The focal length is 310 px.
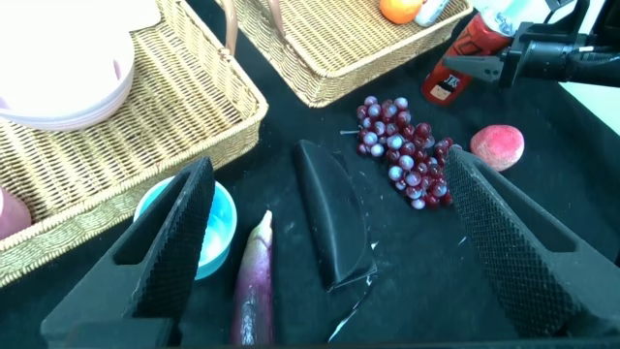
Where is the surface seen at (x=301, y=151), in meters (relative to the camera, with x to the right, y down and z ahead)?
(-0.002, -0.026, 0.383)

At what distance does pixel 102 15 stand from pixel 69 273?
261 mm

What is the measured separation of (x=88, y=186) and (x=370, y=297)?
0.328m

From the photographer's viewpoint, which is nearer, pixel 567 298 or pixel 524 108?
pixel 567 298

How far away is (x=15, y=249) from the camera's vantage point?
0.804 ft

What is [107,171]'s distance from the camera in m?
0.335

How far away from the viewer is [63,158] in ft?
1.080

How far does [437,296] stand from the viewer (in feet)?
1.236

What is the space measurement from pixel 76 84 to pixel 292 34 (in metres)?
0.312

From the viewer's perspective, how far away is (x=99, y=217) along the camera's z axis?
0.289m

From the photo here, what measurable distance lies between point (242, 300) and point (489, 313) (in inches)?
12.12

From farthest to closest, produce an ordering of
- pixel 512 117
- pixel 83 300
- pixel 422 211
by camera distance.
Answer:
pixel 512 117
pixel 422 211
pixel 83 300

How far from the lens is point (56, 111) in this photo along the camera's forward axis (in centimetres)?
28.9

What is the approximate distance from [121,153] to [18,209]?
104 millimetres

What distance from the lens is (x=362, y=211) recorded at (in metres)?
0.379

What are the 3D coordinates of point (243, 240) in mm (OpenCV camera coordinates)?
(-67, 75, 348)

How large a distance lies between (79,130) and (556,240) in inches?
16.46

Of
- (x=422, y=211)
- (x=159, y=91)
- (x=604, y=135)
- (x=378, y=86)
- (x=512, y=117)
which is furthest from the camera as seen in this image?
(x=604, y=135)

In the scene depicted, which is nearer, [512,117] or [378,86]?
[378,86]

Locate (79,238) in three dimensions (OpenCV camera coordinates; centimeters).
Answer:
(-21.5, 6.3, 29.8)

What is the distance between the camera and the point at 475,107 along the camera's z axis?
552mm

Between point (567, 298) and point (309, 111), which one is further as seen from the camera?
point (309, 111)

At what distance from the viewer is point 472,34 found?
0.428m
